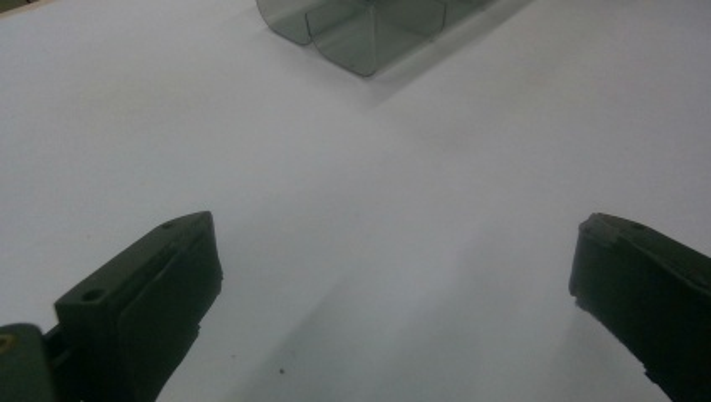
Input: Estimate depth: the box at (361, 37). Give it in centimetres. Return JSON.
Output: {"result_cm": 20.0}
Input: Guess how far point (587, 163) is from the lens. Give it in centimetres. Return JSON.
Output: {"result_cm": 16.9}
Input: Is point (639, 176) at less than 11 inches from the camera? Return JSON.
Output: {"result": true}
